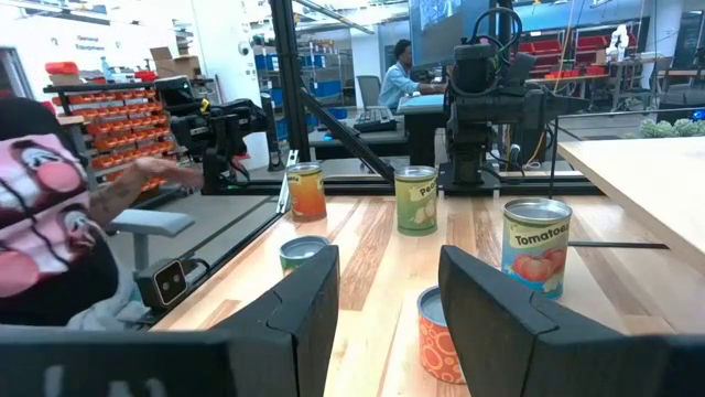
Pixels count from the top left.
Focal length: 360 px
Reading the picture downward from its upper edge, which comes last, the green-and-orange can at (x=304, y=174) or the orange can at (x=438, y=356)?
the orange can
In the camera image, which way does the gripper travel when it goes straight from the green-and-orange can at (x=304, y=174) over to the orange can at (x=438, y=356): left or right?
right
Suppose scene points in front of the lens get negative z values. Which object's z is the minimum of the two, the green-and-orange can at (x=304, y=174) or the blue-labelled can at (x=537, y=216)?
the green-and-orange can
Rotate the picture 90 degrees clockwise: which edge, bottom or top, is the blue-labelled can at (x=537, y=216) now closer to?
bottom
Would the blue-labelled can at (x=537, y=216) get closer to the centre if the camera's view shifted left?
no
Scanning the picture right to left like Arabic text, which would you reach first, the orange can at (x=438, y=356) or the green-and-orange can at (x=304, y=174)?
the orange can
